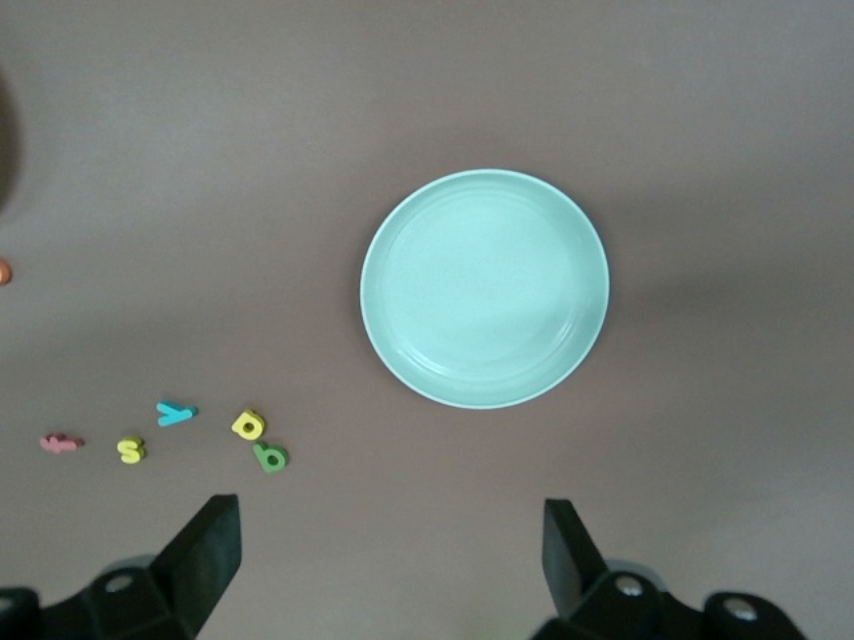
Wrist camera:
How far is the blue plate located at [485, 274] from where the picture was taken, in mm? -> 425
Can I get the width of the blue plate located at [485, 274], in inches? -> 7.7
